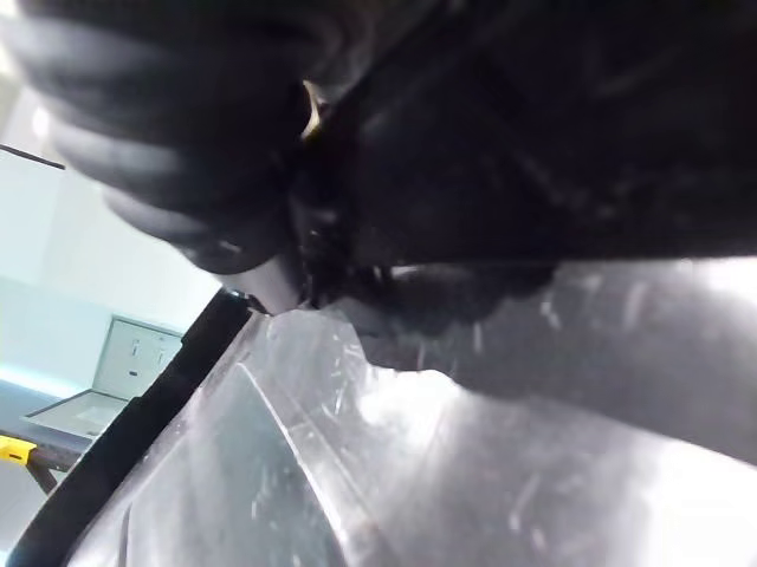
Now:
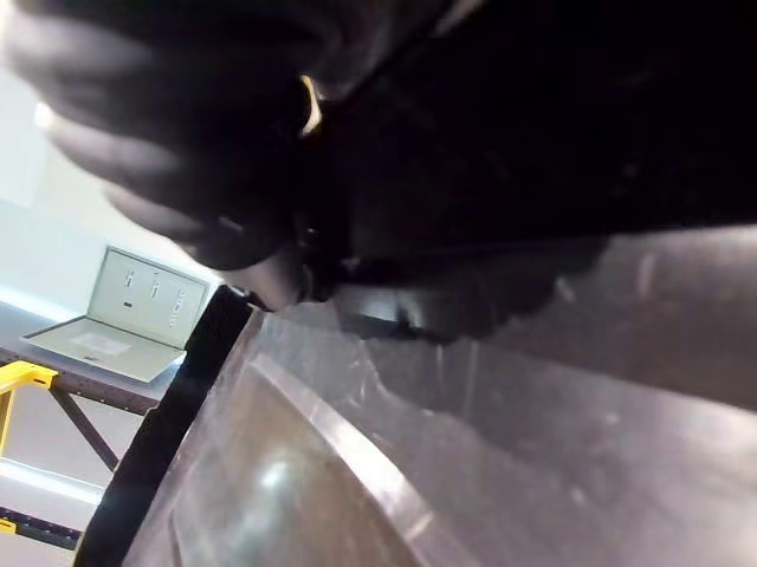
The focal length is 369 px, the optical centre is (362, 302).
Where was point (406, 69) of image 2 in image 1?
moved
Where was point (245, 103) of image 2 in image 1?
on the gripper
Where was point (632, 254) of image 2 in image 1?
moved
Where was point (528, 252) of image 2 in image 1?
moved
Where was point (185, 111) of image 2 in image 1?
on the gripper
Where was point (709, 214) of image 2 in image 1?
moved
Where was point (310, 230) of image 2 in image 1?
on the gripper
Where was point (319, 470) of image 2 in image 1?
moved
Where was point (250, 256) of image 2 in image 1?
on the gripper
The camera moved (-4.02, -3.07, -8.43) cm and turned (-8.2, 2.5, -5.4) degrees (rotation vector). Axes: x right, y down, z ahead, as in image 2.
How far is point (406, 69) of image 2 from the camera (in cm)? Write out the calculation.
Match in image 1: it moved, so can't triangulate
Depth by eye: about 7.4 cm
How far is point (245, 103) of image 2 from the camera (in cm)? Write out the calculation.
Match in image 1: it moves with the camera, so can't triangulate
Depth by eye: about 6.7 cm
